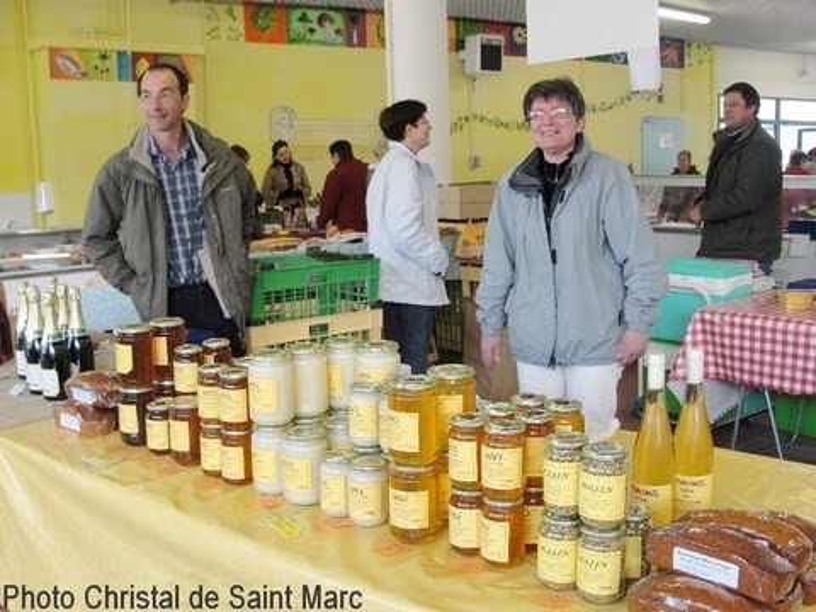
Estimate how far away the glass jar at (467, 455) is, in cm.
157.7
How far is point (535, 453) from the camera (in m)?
1.596
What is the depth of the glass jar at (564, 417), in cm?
170.5
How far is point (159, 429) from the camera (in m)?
2.195
